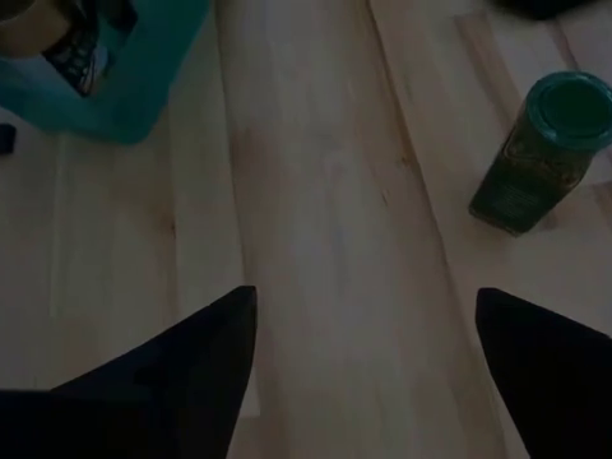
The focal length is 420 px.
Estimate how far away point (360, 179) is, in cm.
30.9
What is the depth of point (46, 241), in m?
0.309
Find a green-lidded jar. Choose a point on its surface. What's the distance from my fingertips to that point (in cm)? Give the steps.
Where the fingertips would meet: at (375, 303), depth: about 10.9 cm
Green-lidded jar: at (570, 121), depth: about 19.2 cm
Forward = object depth - fingertip depth = 19.2 - 10.9 = 8.3 cm
Right of the fingertips: about 9.9 cm
Down from the fingertips: about -7.0 cm
Total distance = sqrt(forward^2 + right^2 + down^2) = sqrt(8.3^2 + 9.9^2 + (-7.0)^2) = 14.7 cm
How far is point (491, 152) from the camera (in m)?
0.309
